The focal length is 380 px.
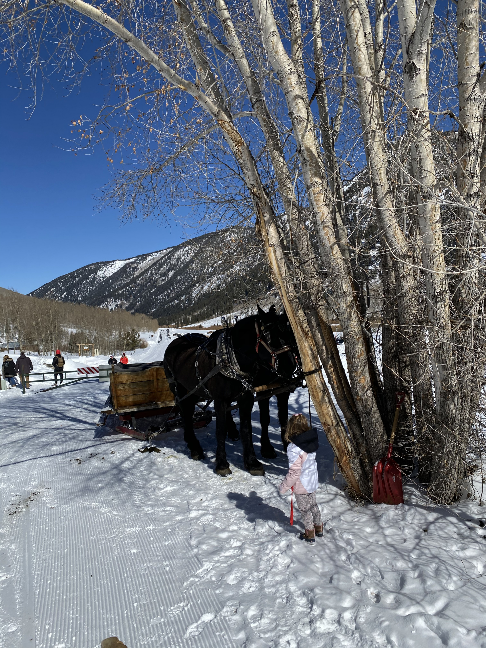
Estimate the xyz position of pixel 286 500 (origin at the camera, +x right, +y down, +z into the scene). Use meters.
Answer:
(0.48, 1.93, 4.20)

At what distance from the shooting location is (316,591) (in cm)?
267

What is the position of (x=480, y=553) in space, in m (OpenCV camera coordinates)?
(1.84, 1.78, 2.96)

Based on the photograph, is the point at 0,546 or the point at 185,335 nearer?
the point at 0,546

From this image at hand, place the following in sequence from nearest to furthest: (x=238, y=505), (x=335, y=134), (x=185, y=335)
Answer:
1. (x=238, y=505)
2. (x=335, y=134)
3. (x=185, y=335)

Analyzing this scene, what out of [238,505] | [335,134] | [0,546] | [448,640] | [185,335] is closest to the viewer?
[448,640]

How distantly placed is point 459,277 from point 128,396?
5.64 meters

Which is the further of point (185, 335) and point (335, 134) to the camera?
point (185, 335)

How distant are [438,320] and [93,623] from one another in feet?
11.4

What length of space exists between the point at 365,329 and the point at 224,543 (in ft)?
8.60

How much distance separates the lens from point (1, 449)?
6.41 meters

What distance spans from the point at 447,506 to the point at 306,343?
205cm

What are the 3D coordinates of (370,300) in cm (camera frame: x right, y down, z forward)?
(151, -28, 455)

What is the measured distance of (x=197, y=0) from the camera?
4.52m

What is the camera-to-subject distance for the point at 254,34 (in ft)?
15.5

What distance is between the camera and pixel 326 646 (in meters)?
2.23

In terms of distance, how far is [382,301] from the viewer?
4.35m

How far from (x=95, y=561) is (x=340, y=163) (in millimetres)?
4612

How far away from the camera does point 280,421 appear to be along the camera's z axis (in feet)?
19.2

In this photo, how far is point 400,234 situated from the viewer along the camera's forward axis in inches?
151

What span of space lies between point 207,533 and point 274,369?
6.18 feet

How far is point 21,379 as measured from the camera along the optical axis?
52.0ft

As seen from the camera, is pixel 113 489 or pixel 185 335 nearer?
pixel 113 489
